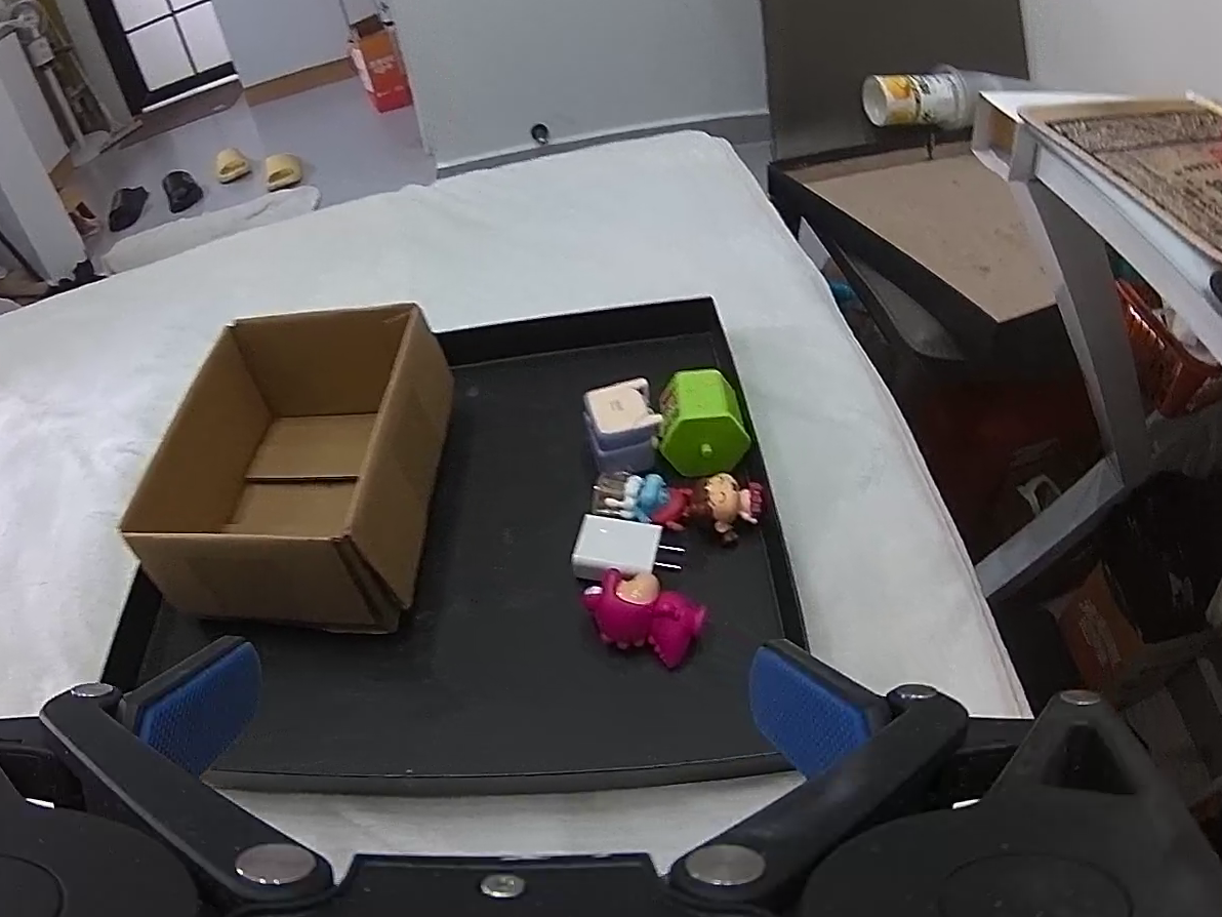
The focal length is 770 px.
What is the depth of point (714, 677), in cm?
38.1
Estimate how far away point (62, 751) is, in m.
0.07
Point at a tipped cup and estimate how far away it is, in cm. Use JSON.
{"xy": [915, 96], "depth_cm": 71.4}
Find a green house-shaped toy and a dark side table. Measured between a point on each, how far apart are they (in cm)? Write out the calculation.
Green house-shaped toy: pixel (700, 421), depth ≈ 44.0 cm
Dark side table: pixel (921, 234), depth ≈ 63.1 cm
Difference in the image plane ≈ 34.3 cm
Depth difference = 63.1 - 44.0 = 19.1 cm
Total distance = √(difference in the image plane² + depth difference²) = √(34.3² + 19.1²) = 39.3 cm
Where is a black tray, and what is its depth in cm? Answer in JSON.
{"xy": [481, 706], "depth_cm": 39.6}
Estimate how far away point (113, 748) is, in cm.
7.2
